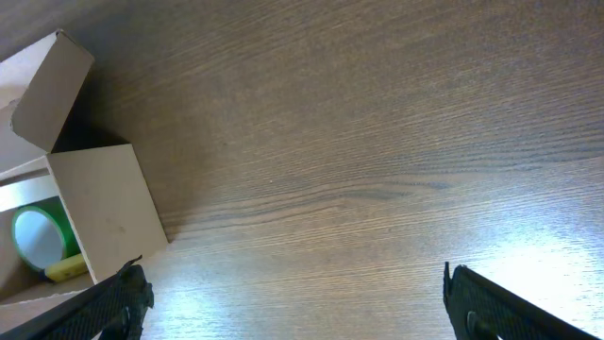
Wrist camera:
Q1. From where this photo was taken, how far away is the box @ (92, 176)? (in centimetres) Number only.
A1. 31.2

Q2. From where this photo was taken, how far away is the yellow highlighter? (in centimetres) Number only.
A2. 35.7

Q3. From where this photo was taken, how far away is the green tape roll? (in centimetres) Number only.
A3. 37.0

Q4. Which way to the yellow highlighter from the tool tip, left or right?
A4. left

Q5. Left of the end effector or right of it, where's the green tape roll?
A5. left

